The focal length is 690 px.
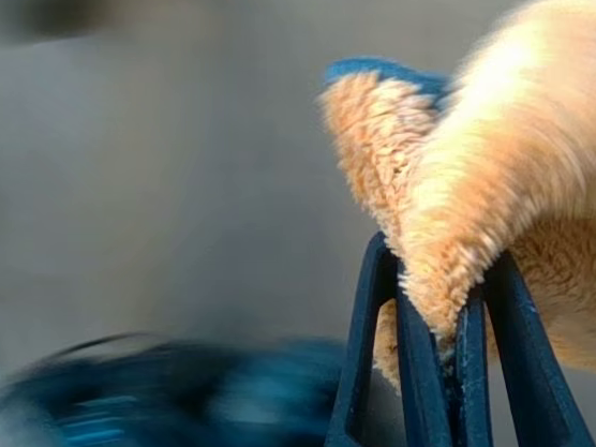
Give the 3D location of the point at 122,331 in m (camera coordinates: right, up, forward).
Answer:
(-0.216, -0.137, 0.885)

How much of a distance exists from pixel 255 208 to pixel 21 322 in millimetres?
687

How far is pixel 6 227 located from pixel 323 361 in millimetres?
662

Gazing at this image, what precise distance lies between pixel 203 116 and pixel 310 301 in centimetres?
18.3

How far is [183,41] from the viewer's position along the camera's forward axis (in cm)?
59.1

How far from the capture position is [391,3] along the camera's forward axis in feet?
1.408

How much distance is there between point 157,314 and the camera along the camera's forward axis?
807 mm

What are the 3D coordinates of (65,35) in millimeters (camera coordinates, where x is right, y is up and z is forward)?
(-211, 171, 677)

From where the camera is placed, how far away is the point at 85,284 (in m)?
0.915

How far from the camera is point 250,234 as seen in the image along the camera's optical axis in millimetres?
623

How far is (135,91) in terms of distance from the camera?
0.667 m

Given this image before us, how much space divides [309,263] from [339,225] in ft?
0.187

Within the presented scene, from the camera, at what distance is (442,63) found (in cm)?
41.7

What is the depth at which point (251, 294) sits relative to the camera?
656 millimetres

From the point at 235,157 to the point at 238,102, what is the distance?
0.050 meters

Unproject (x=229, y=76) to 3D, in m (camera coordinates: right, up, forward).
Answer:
(-0.052, 0.115, 0.566)

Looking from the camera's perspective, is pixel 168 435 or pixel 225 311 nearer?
pixel 168 435

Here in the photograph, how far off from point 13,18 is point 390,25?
361mm

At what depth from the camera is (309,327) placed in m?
0.607

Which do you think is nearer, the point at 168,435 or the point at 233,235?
the point at 168,435
